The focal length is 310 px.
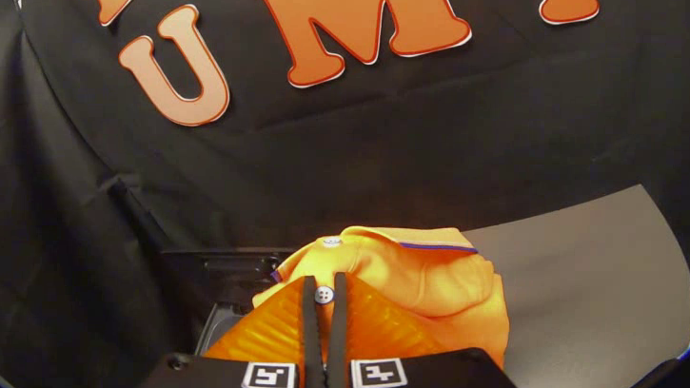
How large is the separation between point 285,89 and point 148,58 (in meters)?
0.38

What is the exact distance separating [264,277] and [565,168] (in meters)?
0.73

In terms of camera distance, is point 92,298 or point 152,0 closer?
point 152,0

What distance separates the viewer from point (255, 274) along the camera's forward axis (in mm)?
492

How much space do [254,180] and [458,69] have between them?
1.958ft

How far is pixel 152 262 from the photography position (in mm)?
884

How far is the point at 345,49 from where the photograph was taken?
20.37 inches

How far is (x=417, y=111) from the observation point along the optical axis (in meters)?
0.60

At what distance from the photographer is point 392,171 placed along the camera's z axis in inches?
28.35

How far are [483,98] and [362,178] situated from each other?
0.35 metres

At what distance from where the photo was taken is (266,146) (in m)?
0.72

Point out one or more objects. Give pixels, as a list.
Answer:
- small white button (324,294)
- grey tabletop (592,294)
- bright orange cloth garment (416,284)

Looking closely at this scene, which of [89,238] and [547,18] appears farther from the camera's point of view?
[89,238]

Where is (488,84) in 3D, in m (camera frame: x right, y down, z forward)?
(0.285, -0.234, 0.526)

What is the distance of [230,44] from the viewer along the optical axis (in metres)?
0.53

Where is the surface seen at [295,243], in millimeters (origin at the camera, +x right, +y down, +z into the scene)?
(-159, 191, 1006)

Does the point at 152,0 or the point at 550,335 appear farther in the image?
the point at 152,0

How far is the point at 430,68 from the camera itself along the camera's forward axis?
52.5 cm
